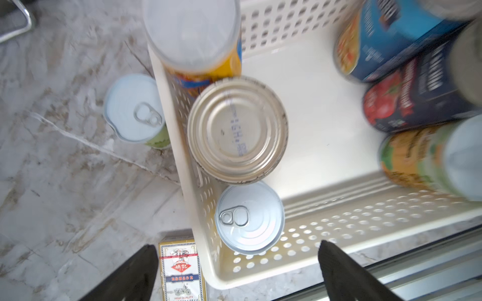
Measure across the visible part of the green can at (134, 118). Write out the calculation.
Real span ≈ 7.5 cm
Endpoints: (124, 75), (140, 143)
Apparent span = √((140 - 124)² + (143 - 75)²) = 70 px
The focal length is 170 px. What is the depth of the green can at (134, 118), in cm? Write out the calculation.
Depth = focal length × real span / apparent span = 170 × 7.5 / 70 = 18.2 cm
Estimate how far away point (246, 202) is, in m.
0.184
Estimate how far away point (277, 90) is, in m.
0.248
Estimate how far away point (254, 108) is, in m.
0.139
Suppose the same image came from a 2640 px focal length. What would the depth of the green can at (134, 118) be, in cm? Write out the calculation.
Depth = focal length × real span / apparent span = 2640 × 7.5 / 70 = 282.9 cm
